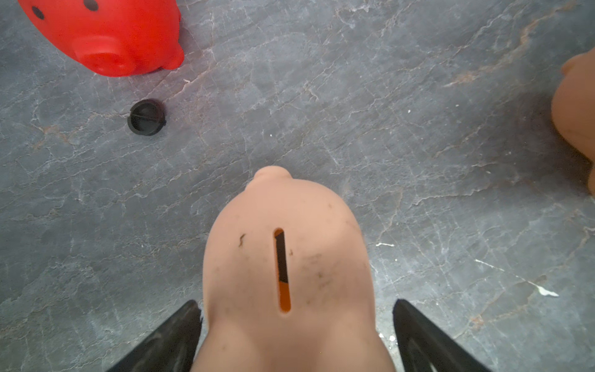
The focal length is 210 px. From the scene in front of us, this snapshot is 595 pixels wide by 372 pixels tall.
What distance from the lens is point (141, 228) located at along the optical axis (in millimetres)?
195

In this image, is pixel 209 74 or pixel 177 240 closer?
pixel 177 240

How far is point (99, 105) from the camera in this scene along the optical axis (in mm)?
218

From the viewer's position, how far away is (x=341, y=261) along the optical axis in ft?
0.30

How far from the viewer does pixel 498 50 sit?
8.29 inches

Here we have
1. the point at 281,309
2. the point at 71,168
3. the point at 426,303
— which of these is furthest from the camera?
the point at 71,168

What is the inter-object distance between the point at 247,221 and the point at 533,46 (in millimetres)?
322

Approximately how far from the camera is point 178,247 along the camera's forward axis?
0.625ft

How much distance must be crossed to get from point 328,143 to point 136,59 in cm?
17.9

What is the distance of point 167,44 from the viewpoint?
0.19 m

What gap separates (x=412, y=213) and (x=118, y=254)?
27.0cm

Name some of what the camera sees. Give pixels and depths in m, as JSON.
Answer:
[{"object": "pale pink pig", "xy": [286, 258], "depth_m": 0.089}]

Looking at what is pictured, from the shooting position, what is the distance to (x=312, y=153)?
0.20 m

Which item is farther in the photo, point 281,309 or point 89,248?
point 89,248

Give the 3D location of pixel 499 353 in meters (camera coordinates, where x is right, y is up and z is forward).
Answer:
(0.164, -0.125, 0.167)

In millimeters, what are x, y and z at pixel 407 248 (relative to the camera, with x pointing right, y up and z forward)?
(98, -50, 183)

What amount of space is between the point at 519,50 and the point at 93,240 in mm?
451

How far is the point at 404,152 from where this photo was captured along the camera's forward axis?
197mm
